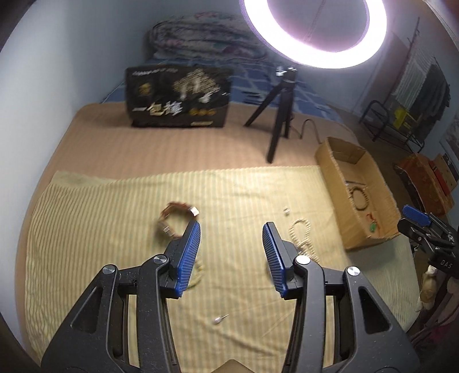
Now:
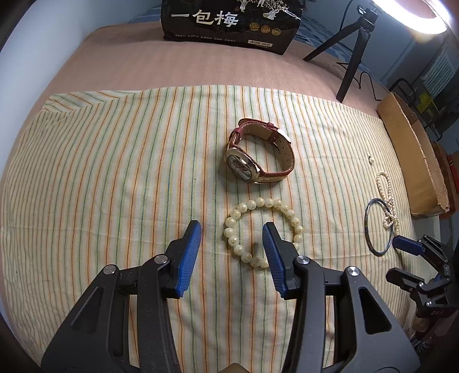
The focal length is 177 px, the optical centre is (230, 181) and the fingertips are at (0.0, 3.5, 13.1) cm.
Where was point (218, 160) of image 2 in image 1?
[156, 227]
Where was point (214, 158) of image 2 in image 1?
[154, 227]
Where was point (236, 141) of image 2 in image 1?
[164, 217]
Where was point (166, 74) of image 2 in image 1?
[131, 164]
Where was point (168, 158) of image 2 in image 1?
[130, 226]
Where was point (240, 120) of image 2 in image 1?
[168, 203]
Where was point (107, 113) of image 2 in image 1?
[97, 195]
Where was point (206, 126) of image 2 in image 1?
[151, 206]
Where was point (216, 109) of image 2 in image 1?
[157, 194]
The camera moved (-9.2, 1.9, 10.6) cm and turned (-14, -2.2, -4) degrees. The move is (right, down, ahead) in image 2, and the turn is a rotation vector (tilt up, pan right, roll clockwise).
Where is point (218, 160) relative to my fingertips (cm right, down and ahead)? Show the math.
In image 1: (156, 227)
Lens distortion: too large to triangulate
Depth: about 14.8 cm
Right of the camera = (x - centre x) * depth / focal length = (218 - 230) * 14.8 / 177 = -1.0 cm
Down from the camera = (y - centre y) * depth / focal length = (160 - 181) * 14.8 / 177 = -1.8 cm
Offset = (right, down, depth) - fingertips = (-1.0, -1.8, 14.8) - (0.0, 3.5, 13.1) = (-1.0, -5.3, 1.7) cm
Between the fingers? no
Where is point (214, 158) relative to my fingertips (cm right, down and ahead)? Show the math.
In image 1: (154, 227)
Lens distortion: too large to triangulate
Depth: about 14.7 cm
Right of the camera = (x - centre x) * depth / focal length = (214 - 230) * 14.7 / 177 = -1.3 cm
Down from the camera = (y - centre y) * depth / focal length = (158 - 181) * 14.7 / 177 = -1.9 cm
Offset = (right, down, depth) - fingertips = (-1.3, -1.9, 14.7) - (0.0, 3.5, 13.1) = (-1.3, -5.4, 1.6) cm
Between the fingers? no
